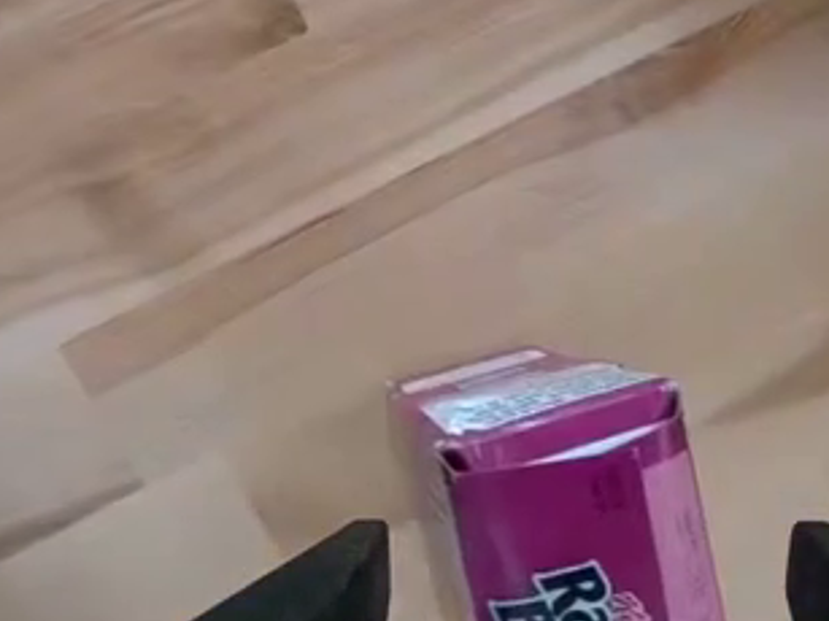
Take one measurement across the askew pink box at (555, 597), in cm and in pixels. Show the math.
Actual size ≈ 4.2 cm
Endpoints: (469, 619), (710, 558)
Size in the image = √((710 - 469)² + (619 - 558)²) = 249 px
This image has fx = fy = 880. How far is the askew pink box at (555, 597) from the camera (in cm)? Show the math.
Depth = focal length × actual size / size in the image = 880 × 4.2 / 249 = 14.8 cm
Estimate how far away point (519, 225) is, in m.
0.258
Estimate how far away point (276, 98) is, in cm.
23.8
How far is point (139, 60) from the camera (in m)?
0.230
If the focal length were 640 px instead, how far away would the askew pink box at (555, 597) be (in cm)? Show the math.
Depth = focal length × actual size / size in the image = 640 × 4.2 / 249 = 10.8 cm
